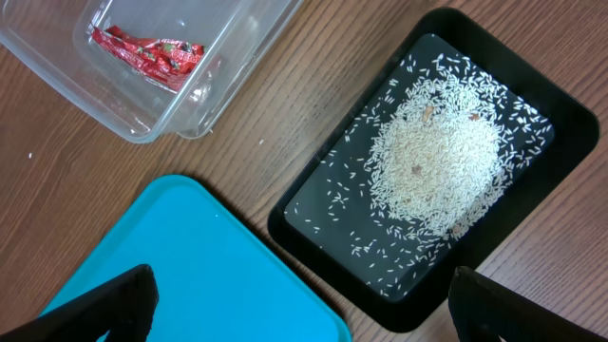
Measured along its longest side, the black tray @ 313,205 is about 29 cm.
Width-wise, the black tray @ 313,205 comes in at 20 cm.
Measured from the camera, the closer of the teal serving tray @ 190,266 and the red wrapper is the red wrapper.
